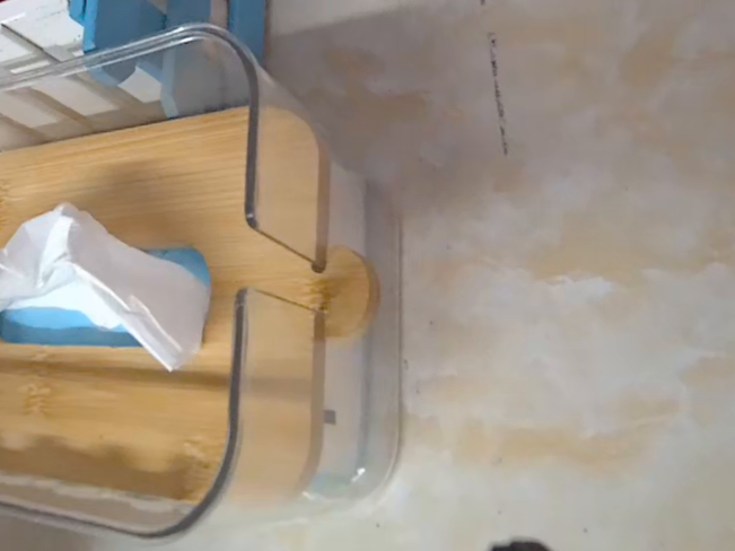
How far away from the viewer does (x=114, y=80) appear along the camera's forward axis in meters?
0.23

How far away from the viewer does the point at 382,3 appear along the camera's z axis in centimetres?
29.7

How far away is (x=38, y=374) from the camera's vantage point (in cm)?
24.3

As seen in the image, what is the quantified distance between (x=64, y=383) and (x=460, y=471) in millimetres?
127

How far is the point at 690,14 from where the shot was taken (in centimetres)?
25.7

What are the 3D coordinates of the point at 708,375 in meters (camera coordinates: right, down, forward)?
(0.087, 0.023, 0.240)

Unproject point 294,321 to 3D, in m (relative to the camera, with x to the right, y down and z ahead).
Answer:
(-0.020, 0.010, 0.198)

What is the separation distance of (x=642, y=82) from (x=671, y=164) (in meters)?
0.03

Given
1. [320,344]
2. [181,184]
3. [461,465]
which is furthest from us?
[461,465]

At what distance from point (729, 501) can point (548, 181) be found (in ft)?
0.31

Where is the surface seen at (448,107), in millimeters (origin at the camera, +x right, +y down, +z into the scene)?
(26, -56, 279)

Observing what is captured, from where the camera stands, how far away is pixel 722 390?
9.39 inches

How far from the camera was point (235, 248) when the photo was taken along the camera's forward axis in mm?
225

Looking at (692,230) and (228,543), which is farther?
(228,543)

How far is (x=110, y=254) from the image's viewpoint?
21.0 cm

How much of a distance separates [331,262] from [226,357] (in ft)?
0.13

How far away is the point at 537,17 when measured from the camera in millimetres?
275

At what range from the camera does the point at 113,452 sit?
0.741 feet

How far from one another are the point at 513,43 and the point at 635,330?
96 millimetres

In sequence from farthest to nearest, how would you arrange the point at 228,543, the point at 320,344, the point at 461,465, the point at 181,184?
the point at 228,543, the point at 461,465, the point at 181,184, the point at 320,344

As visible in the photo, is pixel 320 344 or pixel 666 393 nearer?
pixel 320 344

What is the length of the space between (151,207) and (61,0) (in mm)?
69

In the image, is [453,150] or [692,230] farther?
[453,150]
